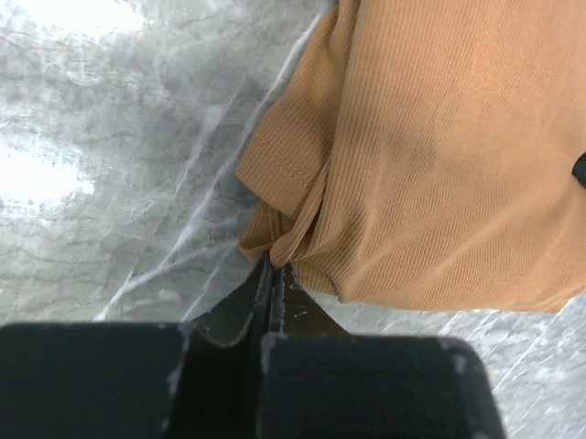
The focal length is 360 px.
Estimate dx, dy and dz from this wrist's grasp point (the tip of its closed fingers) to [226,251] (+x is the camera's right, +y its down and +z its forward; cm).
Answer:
(-2.1, -0.6, 0.0)

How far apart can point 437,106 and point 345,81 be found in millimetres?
40

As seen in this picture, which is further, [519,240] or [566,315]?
[566,315]

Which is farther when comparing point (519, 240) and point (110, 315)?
point (519, 240)

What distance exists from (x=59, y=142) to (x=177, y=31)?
2.04 inches

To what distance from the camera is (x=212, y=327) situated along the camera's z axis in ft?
0.246

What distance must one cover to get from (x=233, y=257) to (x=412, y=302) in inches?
3.45

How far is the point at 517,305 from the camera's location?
0.653 feet

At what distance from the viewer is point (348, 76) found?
0.125 m

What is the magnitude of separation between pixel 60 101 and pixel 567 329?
37.3 centimetres

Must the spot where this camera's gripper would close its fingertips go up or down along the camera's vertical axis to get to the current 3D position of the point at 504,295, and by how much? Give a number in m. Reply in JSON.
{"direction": "down", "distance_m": 0.021}

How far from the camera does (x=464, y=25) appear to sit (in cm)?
13.4

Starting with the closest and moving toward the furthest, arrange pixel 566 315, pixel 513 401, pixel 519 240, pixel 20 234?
1. pixel 20 234
2. pixel 519 240
3. pixel 566 315
4. pixel 513 401

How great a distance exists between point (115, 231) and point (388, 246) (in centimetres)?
10.7

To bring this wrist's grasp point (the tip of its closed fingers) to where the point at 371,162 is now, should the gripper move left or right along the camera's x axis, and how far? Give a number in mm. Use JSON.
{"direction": "right", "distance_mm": 35}

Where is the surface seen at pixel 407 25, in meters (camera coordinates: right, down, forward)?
(0.041, -0.069, 0.124)

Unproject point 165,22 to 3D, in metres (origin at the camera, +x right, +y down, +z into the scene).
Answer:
(-0.040, -0.063, 0.112)

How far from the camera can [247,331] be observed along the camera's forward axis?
73 millimetres

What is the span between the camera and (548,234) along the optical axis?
7.55 inches

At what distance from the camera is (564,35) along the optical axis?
0.157 metres

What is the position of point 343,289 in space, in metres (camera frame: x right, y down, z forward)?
(0.021, 0.028, 0.148)

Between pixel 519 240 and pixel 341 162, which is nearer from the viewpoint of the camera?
pixel 341 162

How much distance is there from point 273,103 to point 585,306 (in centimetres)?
31.5

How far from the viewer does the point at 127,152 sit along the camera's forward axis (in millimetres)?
122

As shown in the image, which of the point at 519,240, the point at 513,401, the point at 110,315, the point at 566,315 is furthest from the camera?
the point at 513,401

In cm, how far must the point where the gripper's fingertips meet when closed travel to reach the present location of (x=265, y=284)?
4.1

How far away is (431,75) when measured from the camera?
133 mm
